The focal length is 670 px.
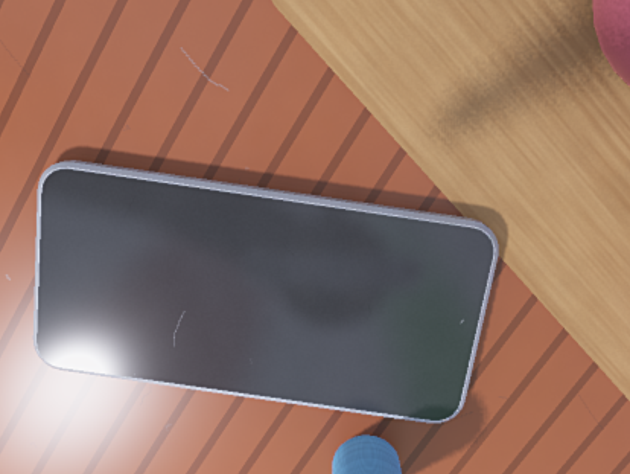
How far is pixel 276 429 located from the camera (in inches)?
9.79

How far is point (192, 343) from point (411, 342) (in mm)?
76

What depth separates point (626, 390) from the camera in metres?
0.242

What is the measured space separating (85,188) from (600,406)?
197mm

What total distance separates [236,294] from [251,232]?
0.88 inches

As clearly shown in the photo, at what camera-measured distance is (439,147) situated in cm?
22.4

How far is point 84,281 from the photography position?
0.748 ft

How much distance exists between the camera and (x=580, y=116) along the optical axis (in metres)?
0.221

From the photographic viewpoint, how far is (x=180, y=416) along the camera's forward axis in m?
0.248

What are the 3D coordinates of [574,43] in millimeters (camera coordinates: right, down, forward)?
(81, -61, 217)

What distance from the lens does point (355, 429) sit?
0.814 ft

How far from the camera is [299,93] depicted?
0.727 ft

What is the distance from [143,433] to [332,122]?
0.441ft

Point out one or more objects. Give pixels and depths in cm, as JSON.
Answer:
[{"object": "phone", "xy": [259, 291], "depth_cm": 22.8}]

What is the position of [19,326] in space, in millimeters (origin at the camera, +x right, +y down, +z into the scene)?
(-107, 33, 241)
